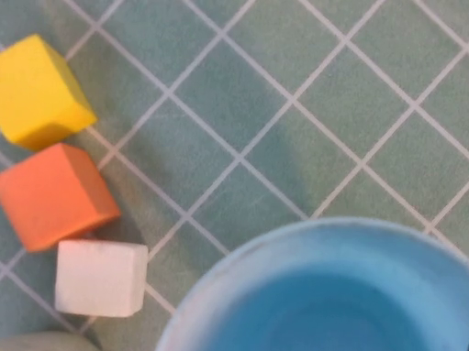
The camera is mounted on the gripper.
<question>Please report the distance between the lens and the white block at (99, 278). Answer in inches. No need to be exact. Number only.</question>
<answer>10</answer>
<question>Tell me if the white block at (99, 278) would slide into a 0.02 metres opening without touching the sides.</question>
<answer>No.</answer>
